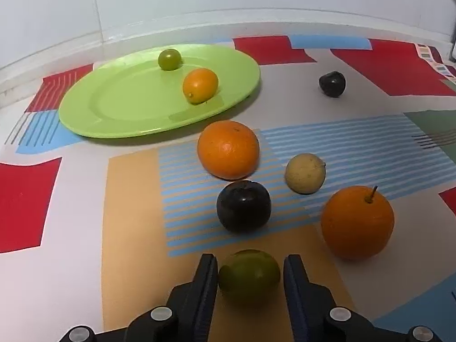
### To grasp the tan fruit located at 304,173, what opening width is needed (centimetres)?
About 2.7 cm across.

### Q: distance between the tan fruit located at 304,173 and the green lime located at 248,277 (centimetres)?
It's about 7.8 cm.

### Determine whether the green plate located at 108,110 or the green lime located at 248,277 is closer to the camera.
the green lime

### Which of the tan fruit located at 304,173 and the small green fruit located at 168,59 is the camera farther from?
The small green fruit, by depth.

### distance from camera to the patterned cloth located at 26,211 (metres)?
0.163 m or so.

